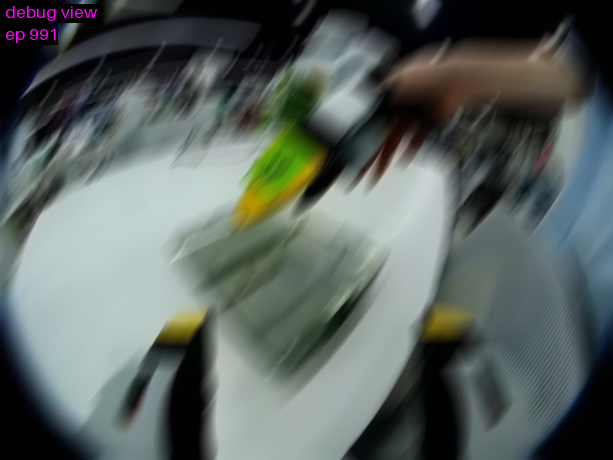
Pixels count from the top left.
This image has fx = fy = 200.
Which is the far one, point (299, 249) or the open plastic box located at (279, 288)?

point (299, 249)

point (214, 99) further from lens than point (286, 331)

yep

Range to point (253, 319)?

186 millimetres

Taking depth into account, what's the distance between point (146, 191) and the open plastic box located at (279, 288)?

469 millimetres

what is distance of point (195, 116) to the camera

905 millimetres

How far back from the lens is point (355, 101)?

90 millimetres

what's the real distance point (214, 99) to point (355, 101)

3995 millimetres

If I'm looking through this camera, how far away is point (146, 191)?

397 millimetres

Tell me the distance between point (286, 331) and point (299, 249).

117 millimetres

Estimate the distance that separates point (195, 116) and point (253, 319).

1207 millimetres

